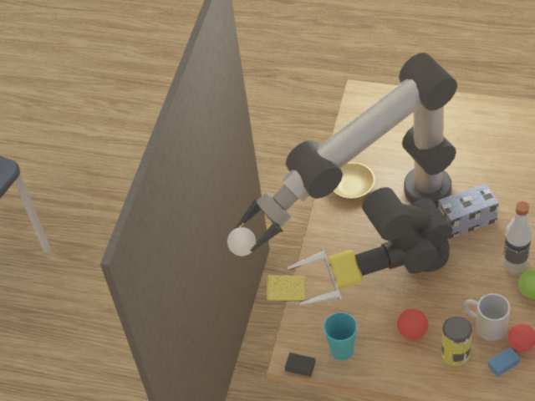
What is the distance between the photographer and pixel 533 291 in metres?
2.767

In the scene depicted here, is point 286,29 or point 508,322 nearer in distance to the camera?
point 508,322

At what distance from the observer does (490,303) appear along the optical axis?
2752mm

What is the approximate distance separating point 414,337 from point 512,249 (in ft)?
1.047

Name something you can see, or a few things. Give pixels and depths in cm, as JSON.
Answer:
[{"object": "box", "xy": [470, 210], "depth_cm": 288.9}, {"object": "block", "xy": [300, 364], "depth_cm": 273.2}]

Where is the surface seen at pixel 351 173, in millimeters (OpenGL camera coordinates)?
(222, 72, -3087)

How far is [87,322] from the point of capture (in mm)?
3989

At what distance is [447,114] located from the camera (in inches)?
125.74

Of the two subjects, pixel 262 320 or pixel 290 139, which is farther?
pixel 290 139

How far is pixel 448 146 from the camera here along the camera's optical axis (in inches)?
112.12

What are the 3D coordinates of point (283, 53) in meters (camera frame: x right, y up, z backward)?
(0.065, 0.589, -4.691)

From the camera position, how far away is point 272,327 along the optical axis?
3908mm

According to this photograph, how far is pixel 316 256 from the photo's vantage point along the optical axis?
276.1 centimetres

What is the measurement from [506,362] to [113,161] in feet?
7.021

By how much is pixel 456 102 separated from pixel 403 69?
0.554 meters

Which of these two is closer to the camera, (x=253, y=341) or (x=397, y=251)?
(x=397, y=251)

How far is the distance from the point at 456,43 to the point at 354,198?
181.7cm

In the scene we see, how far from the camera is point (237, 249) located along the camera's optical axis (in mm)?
2713
